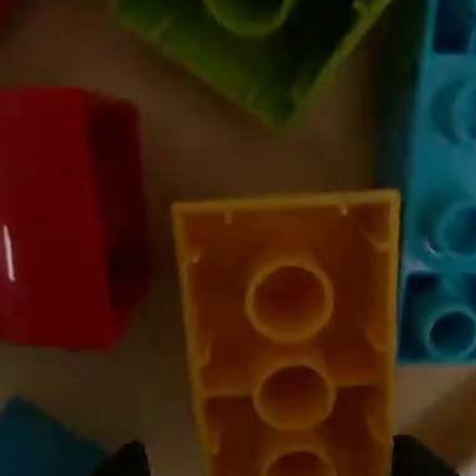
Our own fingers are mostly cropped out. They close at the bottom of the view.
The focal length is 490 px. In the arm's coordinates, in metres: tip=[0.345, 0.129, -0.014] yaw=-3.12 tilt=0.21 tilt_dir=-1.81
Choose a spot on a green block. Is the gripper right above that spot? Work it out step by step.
Green block: pixel (265, 46)
Spot straight below the gripper: (272, 465)
Error right in the picture ≈ 0.000 m
Error up in the picture ≈ 0.074 m
Picture right, in the arm's axes = (cos(yaw), sin(yaw)) = (cos(-3.12), sin(-3.12)) = (-1.000, -0.022)
Picture up, in the arm's axes = (-sin(yaw), cos(yaw)) = (0.022, -1.000)
Move = error right · picture right + error up · picture up = 0.000 · (-1.000, -0.022) + 0.074 · (0.022, -1.000) = (0.002, -0.074) m
New position = tip + move = (0.345, 0.129) + (0.002, -0.074) = (0.347, 0.055) m
Length of the move = √(0.002² + (-0.074)²) = 0.074 m
Lined up (within 0.02 m)? 0.074 ≥ 0.02, so no
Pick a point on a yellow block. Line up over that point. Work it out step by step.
Yellow block: pixel (288, 278)
Spot straight below the gripper: (272, 465)
Error right in the picture ≈ 0.002 m
Error up in the picture ≈ 0.041 m
Picture right, in the arm's axes = (cos(yaw), sin(yaw)) = (cos(-3.12), sin(-3.12)) = (-1.000, -0.022)
Picture up, in the arm's axes = (-sin(yaw), cos(yaw)) = (0.022, -1.000)
Move = error right · picture right + error up · picture up = 0.002 · (-1.000, -0.022) + 0.041 · (0.022, -1.000) = (-0.001, -0.041) m
New position = tip + move = (0.345, 0.129) + (-0.001, -0.041) = (0.344, 0.088) m
Length of the move = √((-0.001)² + (-0.041)²) = 0.041 m
Lined up already (within 0.02 m)? 0.041 ≥ 0.02, so no
